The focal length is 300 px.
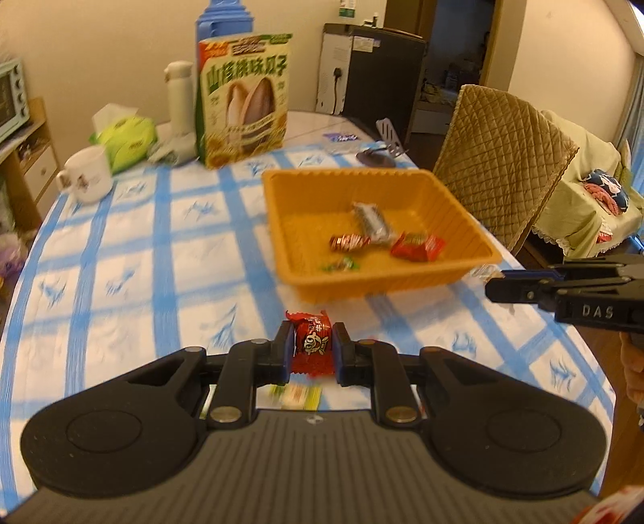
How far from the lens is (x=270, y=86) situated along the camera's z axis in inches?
19.69

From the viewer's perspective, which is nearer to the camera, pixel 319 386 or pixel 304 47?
pixel 319 386

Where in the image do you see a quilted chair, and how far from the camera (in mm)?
[503,161], 751 mm

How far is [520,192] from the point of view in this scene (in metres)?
0.720

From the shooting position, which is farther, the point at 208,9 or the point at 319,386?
the point at 208,9

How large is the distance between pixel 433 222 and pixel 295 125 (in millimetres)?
481

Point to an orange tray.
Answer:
[475, 258]

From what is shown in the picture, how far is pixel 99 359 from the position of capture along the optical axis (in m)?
0.243

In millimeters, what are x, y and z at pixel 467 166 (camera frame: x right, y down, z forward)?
(507, -294, 872)

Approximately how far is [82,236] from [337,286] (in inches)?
15.84

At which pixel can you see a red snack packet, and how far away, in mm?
(312, 343), 144 mm

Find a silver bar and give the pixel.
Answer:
(372, 222)

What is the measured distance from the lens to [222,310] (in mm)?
312

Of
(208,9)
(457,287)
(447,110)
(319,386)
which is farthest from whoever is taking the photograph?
(447,110)

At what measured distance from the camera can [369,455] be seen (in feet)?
0.157

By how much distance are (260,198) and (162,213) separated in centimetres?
16.1

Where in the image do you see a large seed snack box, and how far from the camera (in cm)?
(244, 101), 48.5 cm

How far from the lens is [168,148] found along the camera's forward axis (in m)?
0.522

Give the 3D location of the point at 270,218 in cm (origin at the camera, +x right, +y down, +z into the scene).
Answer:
(-4.9, -4.1, 33.1)

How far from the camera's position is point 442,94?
300.1 centimetres

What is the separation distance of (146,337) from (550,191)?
97.6 centimetres

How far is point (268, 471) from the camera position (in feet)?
0.143
